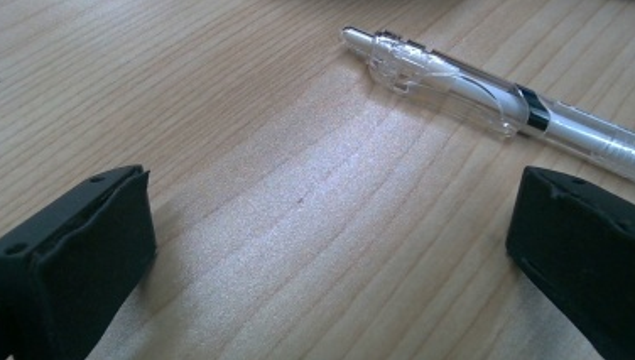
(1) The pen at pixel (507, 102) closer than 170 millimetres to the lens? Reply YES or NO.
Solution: YES.
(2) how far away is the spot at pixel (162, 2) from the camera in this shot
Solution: 12.9 centimetres.
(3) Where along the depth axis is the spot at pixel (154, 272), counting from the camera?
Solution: 9.0 centimetres.
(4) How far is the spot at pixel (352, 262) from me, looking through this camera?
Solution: 9.4 centimetres.
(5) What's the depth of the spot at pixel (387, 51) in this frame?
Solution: 11.2 centimetres.
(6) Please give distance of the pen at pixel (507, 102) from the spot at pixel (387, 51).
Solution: 3.8 centimetres.
